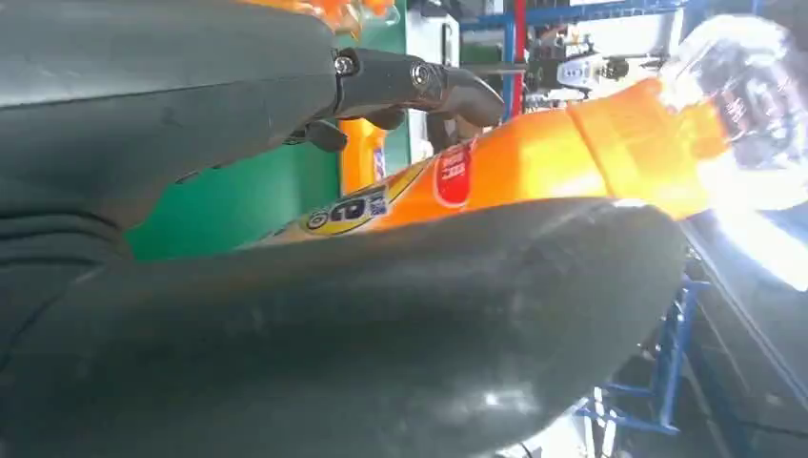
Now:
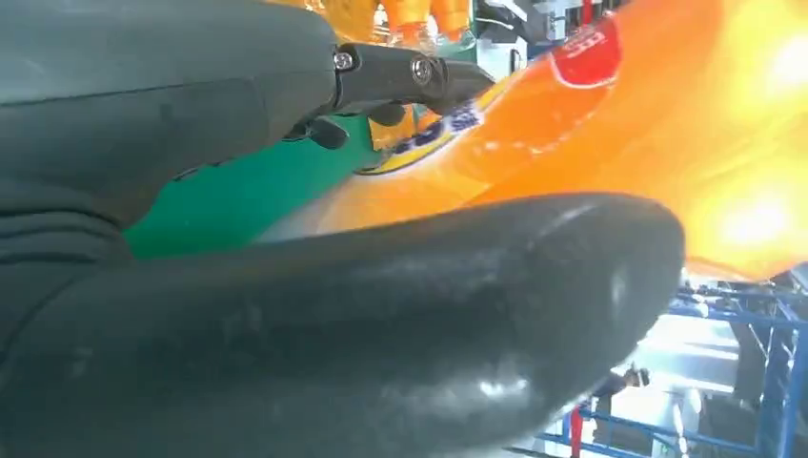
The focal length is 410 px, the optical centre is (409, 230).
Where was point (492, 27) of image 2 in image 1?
[419, 2]
